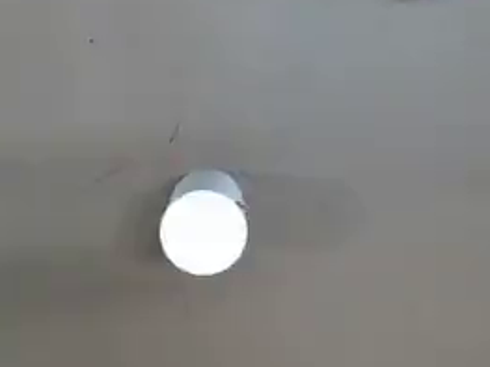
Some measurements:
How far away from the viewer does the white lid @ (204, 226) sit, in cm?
~48.2 centimetres

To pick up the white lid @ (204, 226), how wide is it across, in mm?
~57 millimetres

